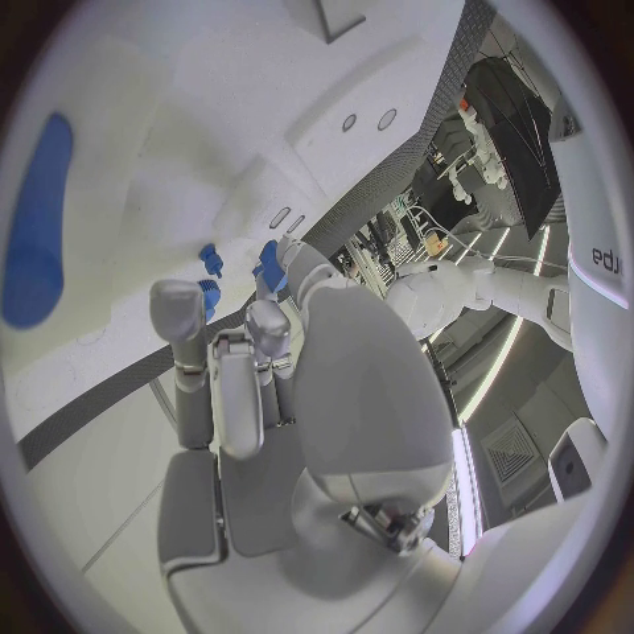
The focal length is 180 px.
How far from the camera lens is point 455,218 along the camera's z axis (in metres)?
2.205

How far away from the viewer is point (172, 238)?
86 mm

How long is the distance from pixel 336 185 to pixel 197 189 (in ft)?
0.517

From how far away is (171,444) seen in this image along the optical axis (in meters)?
0.689

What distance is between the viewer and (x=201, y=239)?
110mm

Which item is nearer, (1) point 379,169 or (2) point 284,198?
(2) point 284,198

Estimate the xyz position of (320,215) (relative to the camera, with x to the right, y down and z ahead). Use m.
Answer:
(0.013, -0.115, 0.239)

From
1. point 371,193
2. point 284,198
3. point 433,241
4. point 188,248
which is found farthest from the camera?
point 433,241

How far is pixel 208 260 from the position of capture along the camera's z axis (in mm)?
127

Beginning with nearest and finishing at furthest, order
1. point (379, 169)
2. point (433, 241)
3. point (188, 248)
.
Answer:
1. point (188, 248)
2. point (379, 169)
3. point (433, 241)

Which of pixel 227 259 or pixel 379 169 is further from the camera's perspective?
pixel 379 169

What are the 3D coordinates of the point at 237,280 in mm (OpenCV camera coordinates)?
(-98, -38, 222)

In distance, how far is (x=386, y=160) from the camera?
223mm

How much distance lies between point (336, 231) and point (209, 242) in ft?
1.066

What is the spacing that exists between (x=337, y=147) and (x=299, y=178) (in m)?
0.039

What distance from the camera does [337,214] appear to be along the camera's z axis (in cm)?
29.4

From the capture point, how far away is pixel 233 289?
242 mm

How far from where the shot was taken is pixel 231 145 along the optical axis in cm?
6.9

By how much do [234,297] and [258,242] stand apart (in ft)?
0.403

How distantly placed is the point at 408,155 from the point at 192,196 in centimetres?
36.6

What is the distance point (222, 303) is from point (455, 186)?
3.119 meters

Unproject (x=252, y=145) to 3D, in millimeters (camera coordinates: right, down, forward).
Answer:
(-32, -74, 77)
